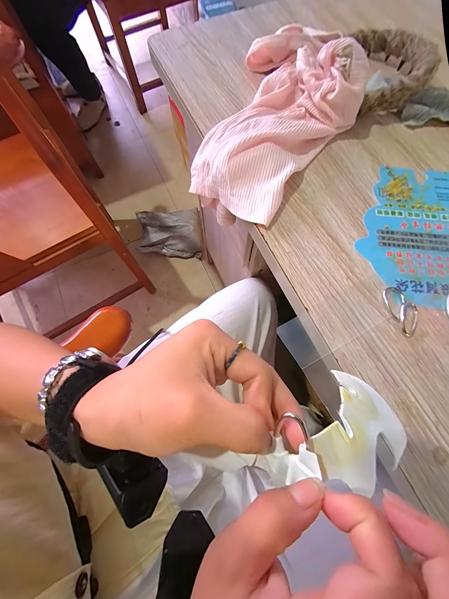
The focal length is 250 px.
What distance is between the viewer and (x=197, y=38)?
369 mm

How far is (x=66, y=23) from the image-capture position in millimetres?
1160

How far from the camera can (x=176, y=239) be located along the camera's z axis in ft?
3.39

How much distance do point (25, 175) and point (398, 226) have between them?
0.96m

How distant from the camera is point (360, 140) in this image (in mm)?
310

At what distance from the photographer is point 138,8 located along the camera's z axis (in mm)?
1243

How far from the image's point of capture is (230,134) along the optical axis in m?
0.28

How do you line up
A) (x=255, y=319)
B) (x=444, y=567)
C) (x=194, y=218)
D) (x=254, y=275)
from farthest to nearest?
(x=194, y=218), (x=254, y=275), (x=255, y=319), (x=444, y=567)

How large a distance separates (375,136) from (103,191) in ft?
4.37

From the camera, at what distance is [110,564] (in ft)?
0.74

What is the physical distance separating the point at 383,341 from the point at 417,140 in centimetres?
27.1

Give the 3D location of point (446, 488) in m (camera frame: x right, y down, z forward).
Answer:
(0.176, 0.150, 0.196)

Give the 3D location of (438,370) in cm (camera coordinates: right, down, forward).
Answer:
(19.3, 6.4, 22.3)

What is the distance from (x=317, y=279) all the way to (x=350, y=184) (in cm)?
13.1

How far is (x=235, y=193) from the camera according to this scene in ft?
0.91

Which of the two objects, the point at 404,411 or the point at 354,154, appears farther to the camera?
the point at 354,154

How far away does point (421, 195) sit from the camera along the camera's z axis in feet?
0.92

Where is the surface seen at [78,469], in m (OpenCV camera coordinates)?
(-0.149, 0.173, 0.252)

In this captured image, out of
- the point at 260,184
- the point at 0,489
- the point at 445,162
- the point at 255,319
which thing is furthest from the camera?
the point at 255,319

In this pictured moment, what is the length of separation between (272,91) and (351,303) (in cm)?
27.6

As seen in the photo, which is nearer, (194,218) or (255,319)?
(255,319)

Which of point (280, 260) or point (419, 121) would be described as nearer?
point (280, 260)

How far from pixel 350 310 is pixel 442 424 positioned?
0.12 meters
